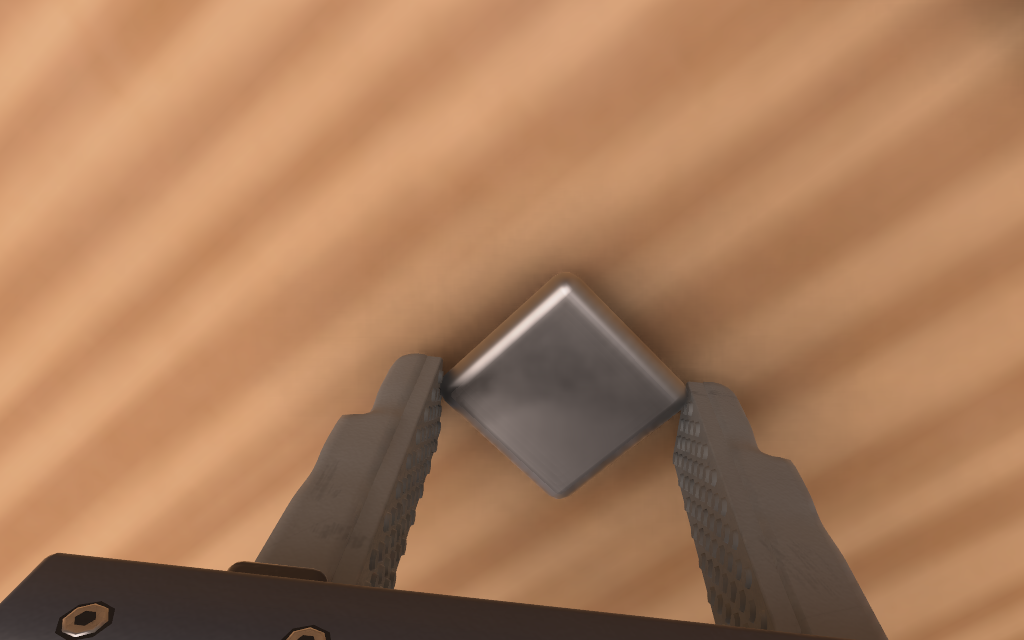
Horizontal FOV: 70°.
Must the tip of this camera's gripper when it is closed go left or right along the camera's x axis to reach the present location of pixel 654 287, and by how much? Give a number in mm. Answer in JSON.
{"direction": "right", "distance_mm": 21}

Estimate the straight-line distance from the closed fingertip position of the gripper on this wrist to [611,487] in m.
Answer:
0.03

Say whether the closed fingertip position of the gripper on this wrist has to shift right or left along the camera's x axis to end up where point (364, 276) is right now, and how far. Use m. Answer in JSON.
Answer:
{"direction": "left", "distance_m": 0.044}

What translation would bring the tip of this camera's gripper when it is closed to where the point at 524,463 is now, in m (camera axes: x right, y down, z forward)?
(-0.008, 0.012, -0.003)

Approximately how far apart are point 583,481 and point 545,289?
0.147 feet

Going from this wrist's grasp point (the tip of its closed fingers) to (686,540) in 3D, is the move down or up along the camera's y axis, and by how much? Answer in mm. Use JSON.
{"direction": "down", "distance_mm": 36}

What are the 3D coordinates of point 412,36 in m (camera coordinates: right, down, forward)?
(-0.020, -0.056, 0.145)

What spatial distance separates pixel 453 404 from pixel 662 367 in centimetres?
4.5

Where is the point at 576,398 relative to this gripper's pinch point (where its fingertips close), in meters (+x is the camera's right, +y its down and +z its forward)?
(0.003, -0.003, -0.010)

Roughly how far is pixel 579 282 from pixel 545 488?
48 millimetres

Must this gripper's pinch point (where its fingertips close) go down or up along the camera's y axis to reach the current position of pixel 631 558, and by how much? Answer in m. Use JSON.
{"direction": "down", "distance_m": 0.041}

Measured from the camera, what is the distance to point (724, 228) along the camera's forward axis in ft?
0.51

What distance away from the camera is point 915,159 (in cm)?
14.7

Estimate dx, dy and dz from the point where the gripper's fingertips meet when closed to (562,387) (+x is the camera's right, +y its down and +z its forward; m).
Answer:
(0.000, -0.006, -0.011)

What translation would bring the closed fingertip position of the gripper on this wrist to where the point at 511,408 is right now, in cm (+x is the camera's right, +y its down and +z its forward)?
(-1.1, -0.1, -0.8)

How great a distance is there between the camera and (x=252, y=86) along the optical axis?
150 millimetres

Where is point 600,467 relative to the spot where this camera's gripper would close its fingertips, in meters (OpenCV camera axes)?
(0.009, 0.013, -0.004)

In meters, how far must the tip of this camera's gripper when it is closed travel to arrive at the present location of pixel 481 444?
0.03

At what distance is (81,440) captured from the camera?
0.18 m

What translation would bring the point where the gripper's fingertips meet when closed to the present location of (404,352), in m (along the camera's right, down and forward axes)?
(-0.036, -0.012, 0.007)
